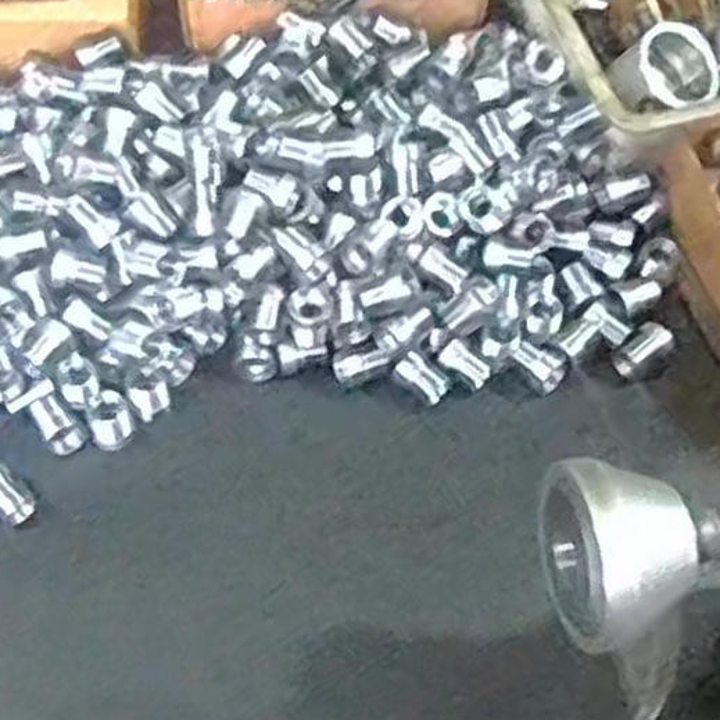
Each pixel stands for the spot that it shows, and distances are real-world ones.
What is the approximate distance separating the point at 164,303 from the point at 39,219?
68 millimetres

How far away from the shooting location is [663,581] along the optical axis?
0.941ft

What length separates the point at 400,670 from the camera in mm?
453

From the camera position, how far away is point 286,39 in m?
0.579

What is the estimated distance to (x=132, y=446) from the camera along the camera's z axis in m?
0.500

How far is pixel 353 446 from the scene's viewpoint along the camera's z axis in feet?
1.670

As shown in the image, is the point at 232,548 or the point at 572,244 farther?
the point at 572,244

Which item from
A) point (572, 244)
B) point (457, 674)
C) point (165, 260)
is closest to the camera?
point (457, 674)

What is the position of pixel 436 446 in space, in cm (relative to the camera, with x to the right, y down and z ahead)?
(3.5, 4.1, 50.9)

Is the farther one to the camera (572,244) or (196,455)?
(572,244)

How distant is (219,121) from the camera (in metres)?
0.527

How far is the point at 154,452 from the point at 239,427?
4.1 centimetres

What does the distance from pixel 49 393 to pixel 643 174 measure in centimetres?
31.3

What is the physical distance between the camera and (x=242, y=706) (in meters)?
0.437

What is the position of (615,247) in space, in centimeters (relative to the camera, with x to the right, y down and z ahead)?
(12.8, -5.5, 56.5)

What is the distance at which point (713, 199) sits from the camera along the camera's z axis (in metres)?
0.545

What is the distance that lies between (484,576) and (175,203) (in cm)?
22.0

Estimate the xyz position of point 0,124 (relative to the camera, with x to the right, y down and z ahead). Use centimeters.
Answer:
(-17.9, -11.6, 55.4)

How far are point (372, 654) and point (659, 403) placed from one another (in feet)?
0.615

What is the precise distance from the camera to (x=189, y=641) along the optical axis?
453 millimetres

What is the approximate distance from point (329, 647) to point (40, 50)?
13.95 inches

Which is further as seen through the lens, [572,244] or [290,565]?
[572,244]

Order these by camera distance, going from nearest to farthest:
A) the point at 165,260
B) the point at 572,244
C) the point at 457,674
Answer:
the point at 457,674
the point at 165,260
the point at 572,244
